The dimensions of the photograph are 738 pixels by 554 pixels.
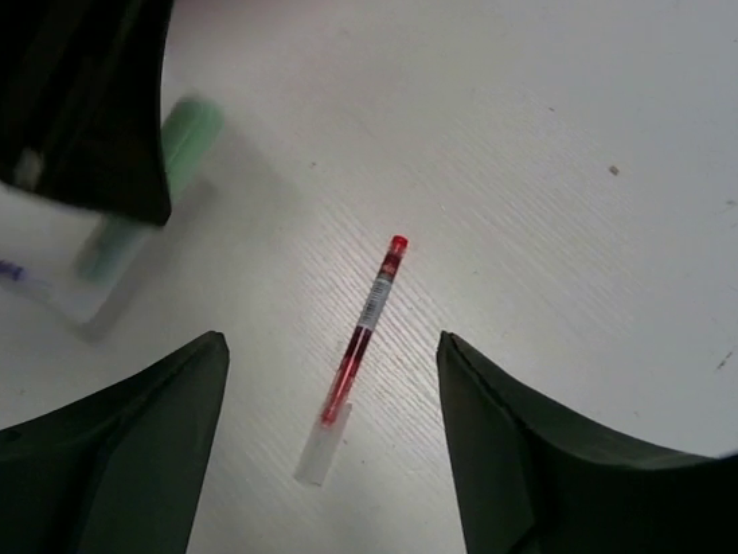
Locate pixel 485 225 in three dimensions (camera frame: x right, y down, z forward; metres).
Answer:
(0.070, -0.031, 0.317)

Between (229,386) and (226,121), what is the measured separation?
6.54 inches

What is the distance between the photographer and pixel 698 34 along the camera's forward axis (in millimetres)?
371

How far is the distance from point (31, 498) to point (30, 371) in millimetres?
264

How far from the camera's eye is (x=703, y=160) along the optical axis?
33.8cm

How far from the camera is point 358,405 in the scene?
0.28 m

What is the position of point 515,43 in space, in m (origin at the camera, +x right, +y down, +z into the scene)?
(0.099, -0.158, 0.361)

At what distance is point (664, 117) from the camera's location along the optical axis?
347 millimetres

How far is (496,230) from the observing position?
1.035 ft

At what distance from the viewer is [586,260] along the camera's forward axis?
1.024 ft

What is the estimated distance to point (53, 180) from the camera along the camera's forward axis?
0.17 metres

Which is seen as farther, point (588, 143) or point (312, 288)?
point (588, 143)

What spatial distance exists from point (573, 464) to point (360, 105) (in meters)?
0.31

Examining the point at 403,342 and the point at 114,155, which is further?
the point at 403,342

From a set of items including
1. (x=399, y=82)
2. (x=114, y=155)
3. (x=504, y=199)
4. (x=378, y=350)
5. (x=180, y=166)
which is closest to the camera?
(x=114, y=155)

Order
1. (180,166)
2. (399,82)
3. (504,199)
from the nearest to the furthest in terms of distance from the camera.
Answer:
(180,166) < (504,199) < (399,82)

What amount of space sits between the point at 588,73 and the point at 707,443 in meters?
0.24

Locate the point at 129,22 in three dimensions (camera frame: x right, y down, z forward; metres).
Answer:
(-0.077, -0.082, 0.167)

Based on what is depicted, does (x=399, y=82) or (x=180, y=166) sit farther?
(x=399, y=82)

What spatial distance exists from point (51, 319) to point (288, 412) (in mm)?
143

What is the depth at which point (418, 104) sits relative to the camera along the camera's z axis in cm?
34.2

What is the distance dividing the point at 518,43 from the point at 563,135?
7.5 centimetres

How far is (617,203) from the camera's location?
0.33 metres
